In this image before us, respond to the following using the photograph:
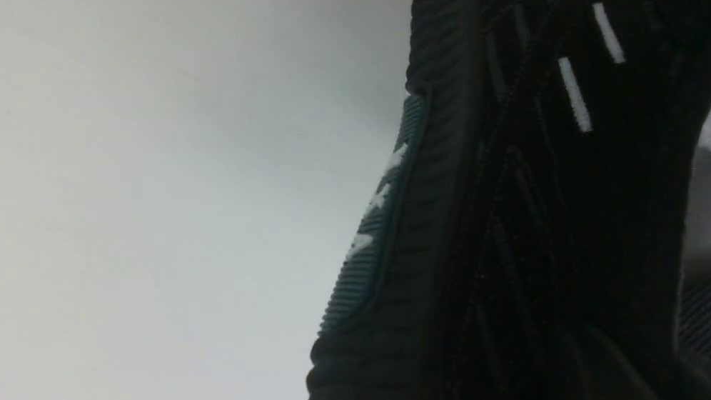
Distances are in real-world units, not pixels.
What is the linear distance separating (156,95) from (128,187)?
0.05m

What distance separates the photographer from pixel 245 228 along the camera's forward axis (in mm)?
347

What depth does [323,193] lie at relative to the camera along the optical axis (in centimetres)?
37.9

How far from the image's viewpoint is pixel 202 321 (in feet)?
1.07

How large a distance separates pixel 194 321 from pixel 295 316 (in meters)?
0.06

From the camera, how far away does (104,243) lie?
0.992 feet

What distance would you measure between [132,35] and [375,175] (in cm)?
16.2

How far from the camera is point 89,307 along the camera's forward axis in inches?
11.62

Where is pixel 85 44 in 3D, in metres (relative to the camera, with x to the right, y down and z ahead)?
(-0.128, -0.074, 0.308)

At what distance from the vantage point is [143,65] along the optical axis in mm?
323

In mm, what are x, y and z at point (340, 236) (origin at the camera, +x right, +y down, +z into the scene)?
(-9, 22, 384)

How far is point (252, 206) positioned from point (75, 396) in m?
0.13

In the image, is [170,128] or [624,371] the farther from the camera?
[170,128]

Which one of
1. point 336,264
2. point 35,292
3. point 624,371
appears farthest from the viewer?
point 336,264

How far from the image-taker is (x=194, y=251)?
0.33m

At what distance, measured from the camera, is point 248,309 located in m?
0.34

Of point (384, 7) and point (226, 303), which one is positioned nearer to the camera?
point (226, 303)

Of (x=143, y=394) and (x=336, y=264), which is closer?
(x=143, y=394)

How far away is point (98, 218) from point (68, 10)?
0.10 m

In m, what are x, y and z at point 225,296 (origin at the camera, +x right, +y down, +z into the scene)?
(-0.068, 0.050, 0.336)

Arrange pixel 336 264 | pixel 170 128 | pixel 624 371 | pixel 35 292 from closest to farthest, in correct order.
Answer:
pixel 624 371 < pixel 35 292 < pixel 170 128 < pixel 336 264

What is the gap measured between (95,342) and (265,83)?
0.16 meters

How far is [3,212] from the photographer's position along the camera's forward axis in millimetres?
279
